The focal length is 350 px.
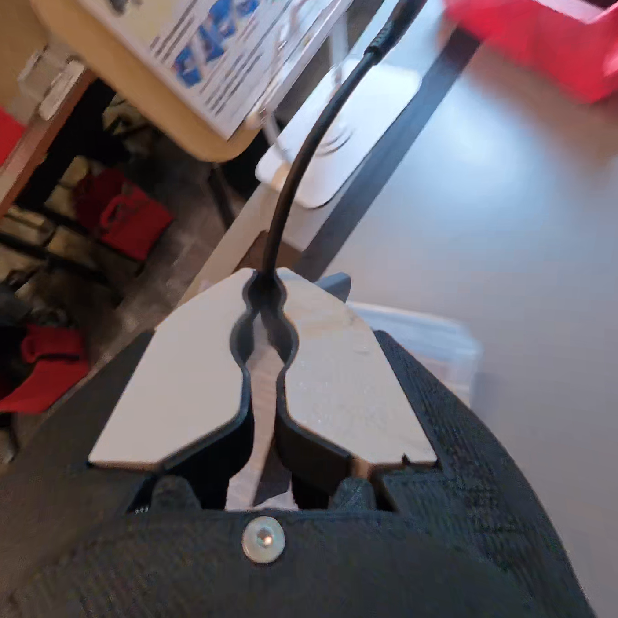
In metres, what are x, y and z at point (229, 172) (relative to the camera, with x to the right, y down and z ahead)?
(-0.381, -0.644, 1.602)

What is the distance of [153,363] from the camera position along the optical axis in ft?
0.265

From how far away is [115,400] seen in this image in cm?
7.1

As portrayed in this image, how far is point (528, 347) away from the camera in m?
0.360

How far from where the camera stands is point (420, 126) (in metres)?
0.475

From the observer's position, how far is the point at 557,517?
319mm

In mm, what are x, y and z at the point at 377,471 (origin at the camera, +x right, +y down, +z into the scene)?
(11, 29, 66)

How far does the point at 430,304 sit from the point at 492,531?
36.3 cm

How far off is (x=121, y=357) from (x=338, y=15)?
44.4cm

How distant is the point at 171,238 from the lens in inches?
68.91

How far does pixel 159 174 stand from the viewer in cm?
194.6

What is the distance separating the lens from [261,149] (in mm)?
1531

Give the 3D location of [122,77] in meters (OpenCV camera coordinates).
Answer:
(-0.180, -0.222, 0.311)

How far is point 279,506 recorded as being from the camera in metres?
0.358

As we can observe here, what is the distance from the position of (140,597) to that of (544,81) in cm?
55.5
